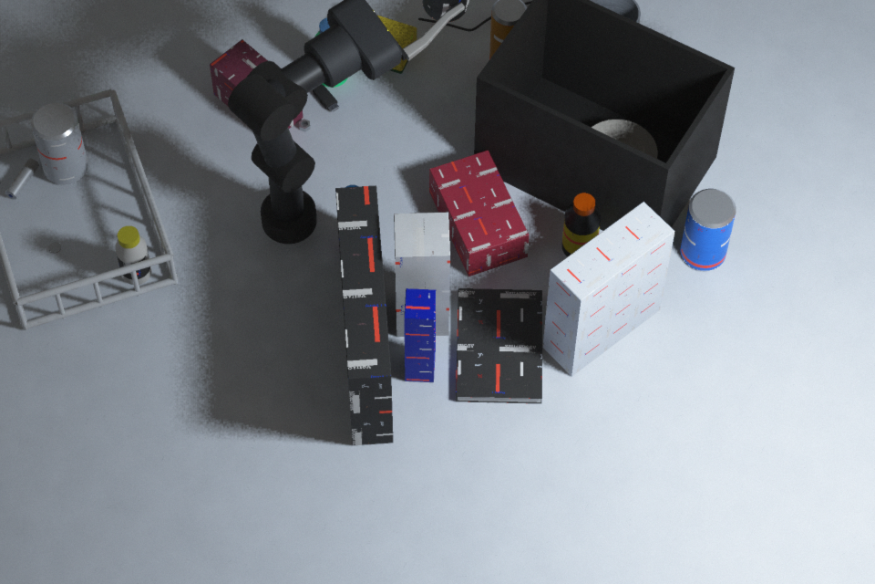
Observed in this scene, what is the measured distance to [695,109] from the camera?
3065 mm

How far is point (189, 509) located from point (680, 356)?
28.10 inches

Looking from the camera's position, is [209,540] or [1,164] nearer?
[209,540]

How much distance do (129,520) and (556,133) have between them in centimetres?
78.7

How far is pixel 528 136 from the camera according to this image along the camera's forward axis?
298.9 centimetres

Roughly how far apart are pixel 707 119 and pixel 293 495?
30.45 inches

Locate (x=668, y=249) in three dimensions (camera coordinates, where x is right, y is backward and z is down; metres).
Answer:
(0.312, -2.861, -0.057)

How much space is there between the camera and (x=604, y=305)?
9.331 ft

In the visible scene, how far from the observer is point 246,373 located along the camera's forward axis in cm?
295.3

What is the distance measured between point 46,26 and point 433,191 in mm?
676

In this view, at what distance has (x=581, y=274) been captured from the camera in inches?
109.97

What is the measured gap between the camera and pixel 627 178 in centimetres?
293.6

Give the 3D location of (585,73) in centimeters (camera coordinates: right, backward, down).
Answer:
(21.9, -314.4, -32.3)

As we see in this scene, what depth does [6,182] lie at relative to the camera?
122.64 inches

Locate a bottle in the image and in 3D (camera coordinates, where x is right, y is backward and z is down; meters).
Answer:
(580, 224), at (0.200, -2.975, -0.095)

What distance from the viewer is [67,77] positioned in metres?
3.213

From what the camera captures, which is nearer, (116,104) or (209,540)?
(209,540)
